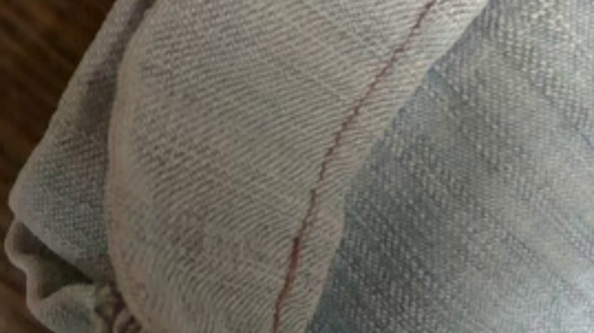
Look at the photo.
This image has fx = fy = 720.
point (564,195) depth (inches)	3.9
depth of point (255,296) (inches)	3.5
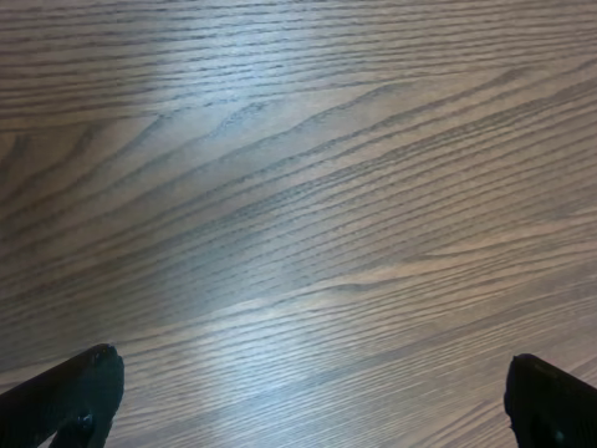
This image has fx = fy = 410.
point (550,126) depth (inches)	11.5
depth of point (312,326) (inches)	11.0
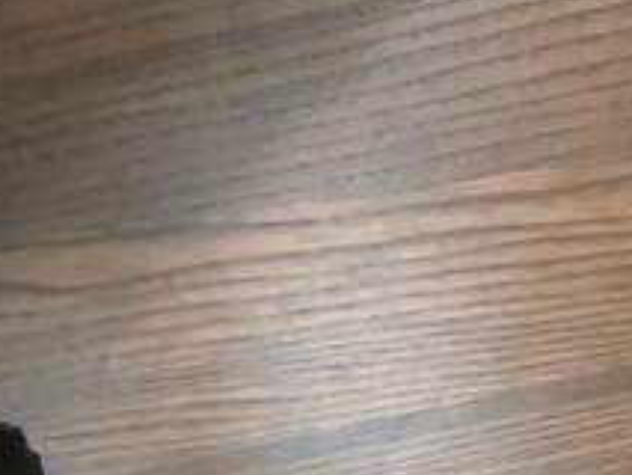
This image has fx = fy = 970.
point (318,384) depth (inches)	11.0
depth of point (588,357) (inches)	11.6
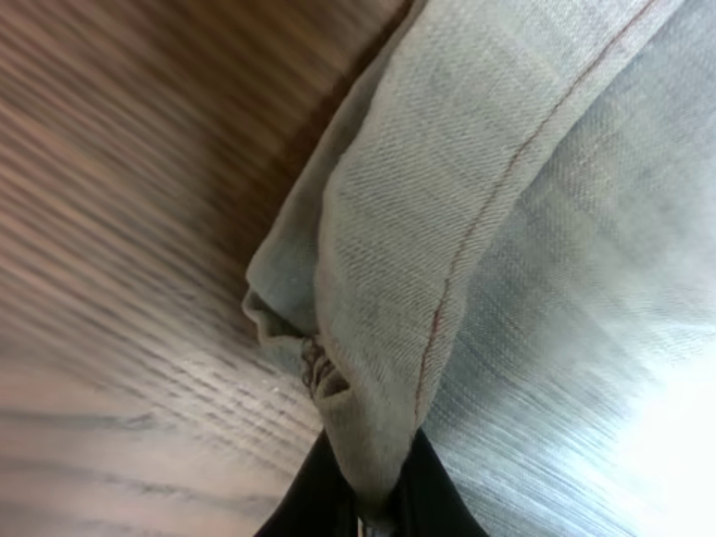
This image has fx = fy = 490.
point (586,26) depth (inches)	3.2
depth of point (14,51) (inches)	3.2
